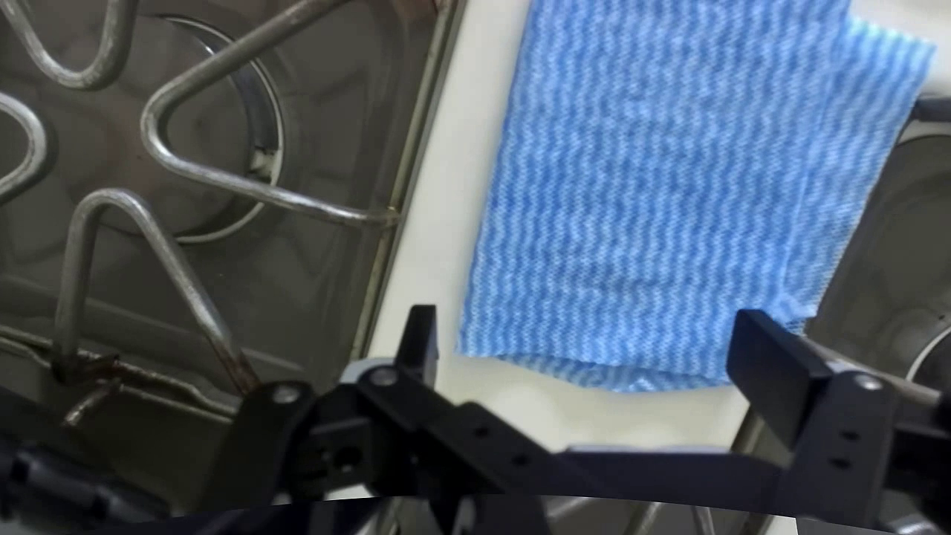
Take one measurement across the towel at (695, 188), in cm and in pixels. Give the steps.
True size ≈ 14.6 cm
Edges: (500, 144), (854, 224)
Apparent size = √((854 - 500)² + (224 - 144)²) = 363 px
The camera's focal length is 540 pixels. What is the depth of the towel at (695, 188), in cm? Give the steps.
Depth = focal length × true size / apparent size = 540 × 14.6 / 363 = 21.7 cm
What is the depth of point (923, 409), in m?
0.114
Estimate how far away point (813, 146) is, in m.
0.217
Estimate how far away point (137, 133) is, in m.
0.237
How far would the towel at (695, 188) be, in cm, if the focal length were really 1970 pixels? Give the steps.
Depth = focal length × true size / apparent size = 1970 × 14.6 / 363 = 79.2 cm
